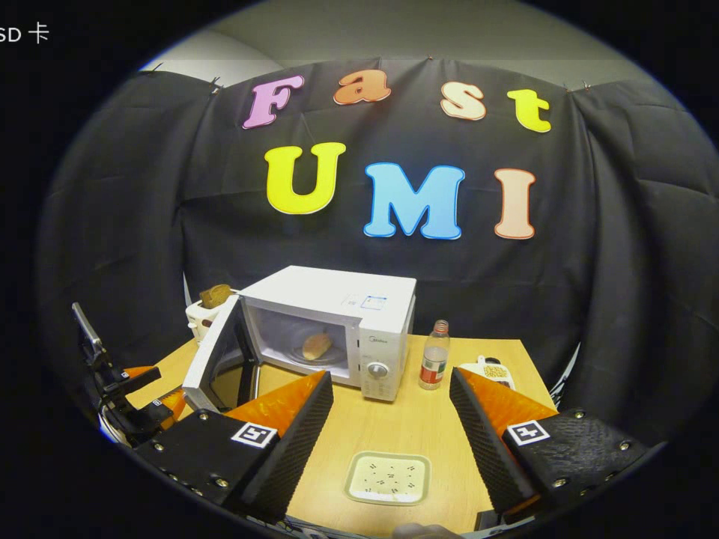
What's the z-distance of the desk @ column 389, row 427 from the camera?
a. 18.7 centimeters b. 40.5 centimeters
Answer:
b.
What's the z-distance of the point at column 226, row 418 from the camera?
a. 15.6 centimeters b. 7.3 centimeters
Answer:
b.
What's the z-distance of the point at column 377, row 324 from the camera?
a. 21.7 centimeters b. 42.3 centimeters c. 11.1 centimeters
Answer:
b.
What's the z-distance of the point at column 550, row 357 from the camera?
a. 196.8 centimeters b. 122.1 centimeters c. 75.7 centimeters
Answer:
c.
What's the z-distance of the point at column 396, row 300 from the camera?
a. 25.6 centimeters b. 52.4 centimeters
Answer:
b.
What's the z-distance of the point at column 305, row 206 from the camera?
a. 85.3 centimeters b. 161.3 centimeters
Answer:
a.
